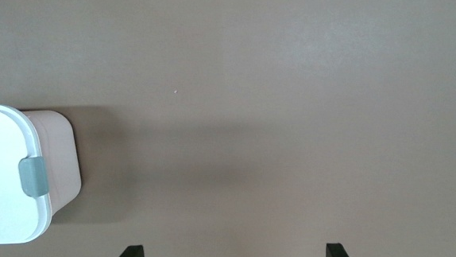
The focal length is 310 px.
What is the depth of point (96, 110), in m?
0.632
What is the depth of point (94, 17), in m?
0.596
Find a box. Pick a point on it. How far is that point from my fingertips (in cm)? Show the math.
Where the fingertips would meet: at (235, 250), depth: about 16.4 cm
Box: at (36, 176), depth: about 49.9 cm
Forward = object depth - fingertip depth = 49.9 - 16.4 = 33.5 cm
Right of the fingertips: about -34.9 cm
Down from the fingertips: about 0.3 cm
Straight-line distance = sqrt(forward^2 + right^2 + down^2) = sqrt(33.5^2 + (-34.9)^2 + 0.3^2) = 48.4 cm
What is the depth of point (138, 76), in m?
0.614
